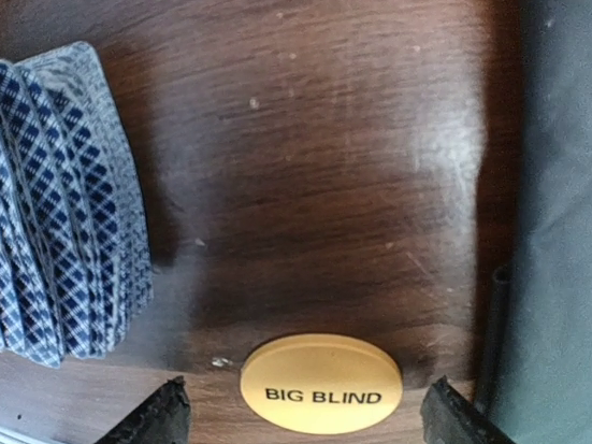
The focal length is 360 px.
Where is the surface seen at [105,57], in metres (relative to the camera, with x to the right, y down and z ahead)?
(-0.038, -0.033, 0.061)

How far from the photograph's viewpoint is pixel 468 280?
78 millimetres

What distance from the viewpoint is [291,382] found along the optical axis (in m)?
0.10

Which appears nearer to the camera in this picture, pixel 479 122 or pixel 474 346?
pixel 479 122

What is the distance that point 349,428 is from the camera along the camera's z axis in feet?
0.34

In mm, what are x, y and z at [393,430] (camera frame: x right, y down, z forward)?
(35, 75, 113)

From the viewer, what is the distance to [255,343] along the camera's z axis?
0.09 m

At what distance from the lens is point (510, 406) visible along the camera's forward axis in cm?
7.9

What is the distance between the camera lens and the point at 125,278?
0.227ft

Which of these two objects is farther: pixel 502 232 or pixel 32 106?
pixel 502 232

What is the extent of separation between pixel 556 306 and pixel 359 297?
0.05 metres

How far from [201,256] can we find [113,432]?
0.05 metres

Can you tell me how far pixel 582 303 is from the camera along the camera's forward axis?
2.54 inches

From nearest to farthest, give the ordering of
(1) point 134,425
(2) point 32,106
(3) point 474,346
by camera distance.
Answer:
(2) point 32,106 < (1) point 134,425 < (3) point 474,346

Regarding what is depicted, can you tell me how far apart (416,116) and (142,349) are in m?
0.10

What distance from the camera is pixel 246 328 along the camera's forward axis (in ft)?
0.30

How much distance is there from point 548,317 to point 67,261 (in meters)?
0.10

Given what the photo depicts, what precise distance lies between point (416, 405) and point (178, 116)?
109mm

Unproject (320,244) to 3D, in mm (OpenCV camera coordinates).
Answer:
(5, 5, 77)

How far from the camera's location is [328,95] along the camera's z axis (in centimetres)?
6.2

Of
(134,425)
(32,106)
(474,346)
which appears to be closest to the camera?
(32,106)

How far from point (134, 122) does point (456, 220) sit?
70mm
